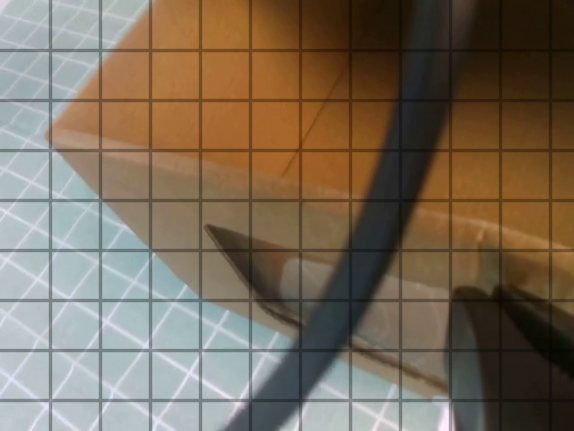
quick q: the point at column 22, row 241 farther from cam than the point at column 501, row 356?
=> yes
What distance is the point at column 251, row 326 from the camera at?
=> about 322 millimeters
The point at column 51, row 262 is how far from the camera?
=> about 389 millimeters
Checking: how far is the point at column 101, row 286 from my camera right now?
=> about 366 millimeters
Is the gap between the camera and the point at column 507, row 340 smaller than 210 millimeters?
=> yes
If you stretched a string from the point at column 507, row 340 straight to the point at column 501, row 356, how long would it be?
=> about 6 millimeters
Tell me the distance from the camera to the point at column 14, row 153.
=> about 465 millimeters
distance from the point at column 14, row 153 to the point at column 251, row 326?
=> about 280 millimeters
